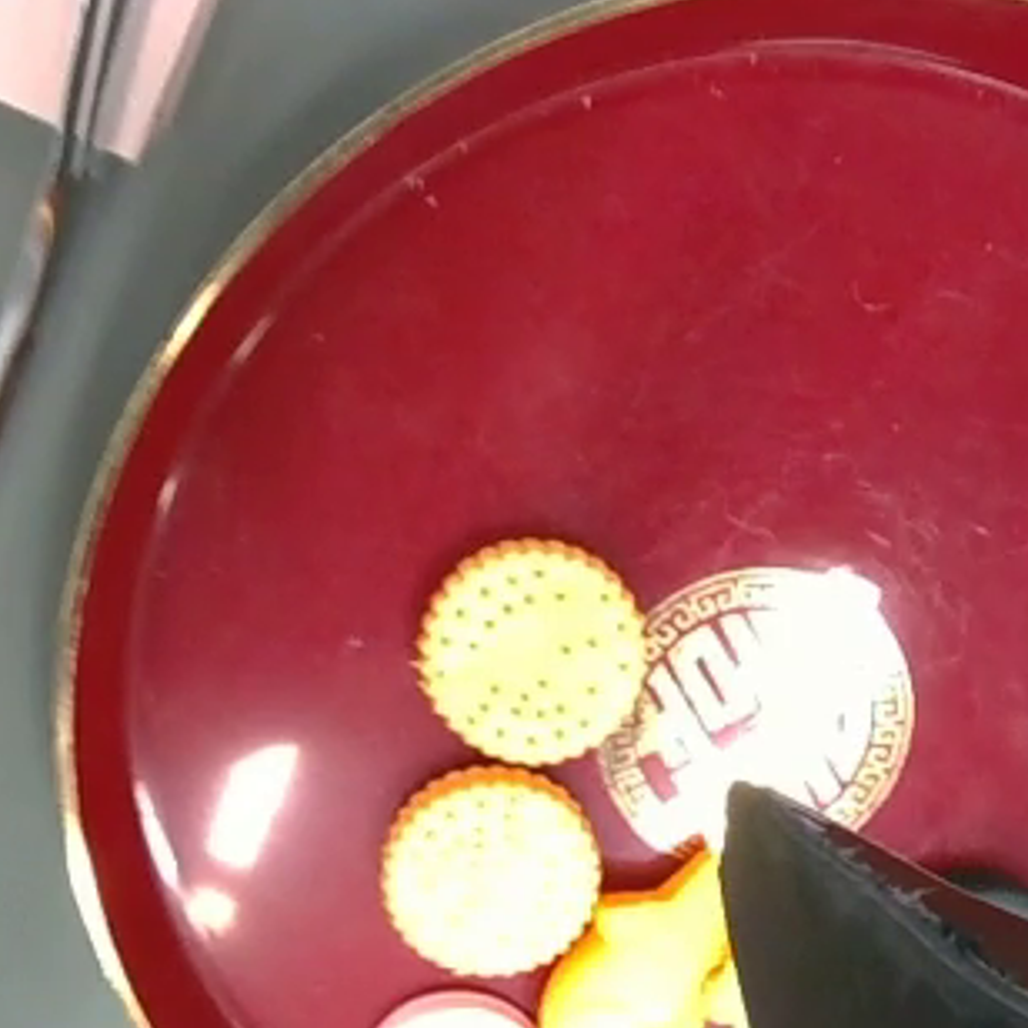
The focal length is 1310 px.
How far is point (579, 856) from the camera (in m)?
0.287
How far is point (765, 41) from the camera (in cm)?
25.4
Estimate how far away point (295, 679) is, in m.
0.293
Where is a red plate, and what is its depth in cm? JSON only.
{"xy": [929, 282], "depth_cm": 27.0}
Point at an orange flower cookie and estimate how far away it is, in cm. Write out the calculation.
Location: (492, 856)
Opposite edges: (382, 872), (599, 872)
Apparent size = 599 - 382 = 217 px
Physical size ≈ 4.8 cm
Distance from the camera = focal length * physical size / apparent size = 1310 * 4.8 / 217 = 29.0 cm
